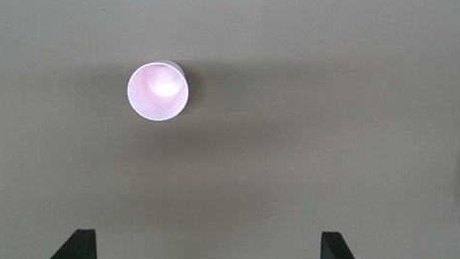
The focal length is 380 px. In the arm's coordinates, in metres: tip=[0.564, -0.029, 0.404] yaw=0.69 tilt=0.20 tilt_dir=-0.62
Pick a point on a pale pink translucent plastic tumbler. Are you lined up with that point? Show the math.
Pale pink translucent plastic tumbler: pixel (158, 84)
Where the gripper would land: (211, 61)
Gap right in the image ≈ -0.079 m
Gap up in the image ≈ -0.032 m
Image right, in the arm's axes = (cos(yaw), sin(yaw)) = (cos(0.69), sin(0.69)) = (0.771, 0.637)
Image up, in the arm's axes = (-sin(yaw), cos(yaw)) = (-0.637, 0.771)
Move = gap right × image right + gap up × image up = -0.079 × (0.771, 0.637) + (-0.032) × (-0.637, 0.771) = (-0.041, -0.075) m
New position = tip + move = (0.564, -0.029) + (-0.041, -0.075) = (0.523, -0.104) m
Distance to move = √((-0.041)² + (-0.075)²) = 0.085 m
Lined up (within 0.02 m)? 0.085 ≥ 0.02, so no
